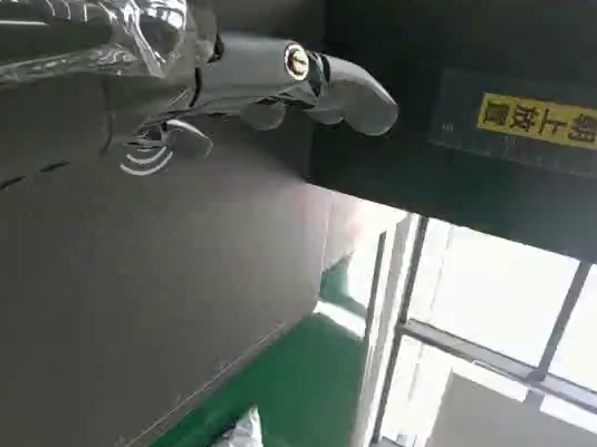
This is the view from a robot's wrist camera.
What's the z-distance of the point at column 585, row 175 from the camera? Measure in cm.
Roughly 26.4 centimetres from the viewpoint.
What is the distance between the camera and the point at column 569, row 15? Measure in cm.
Roughly 25.1 centimetres.
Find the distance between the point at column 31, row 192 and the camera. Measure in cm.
Close to 18.2 centimetres.
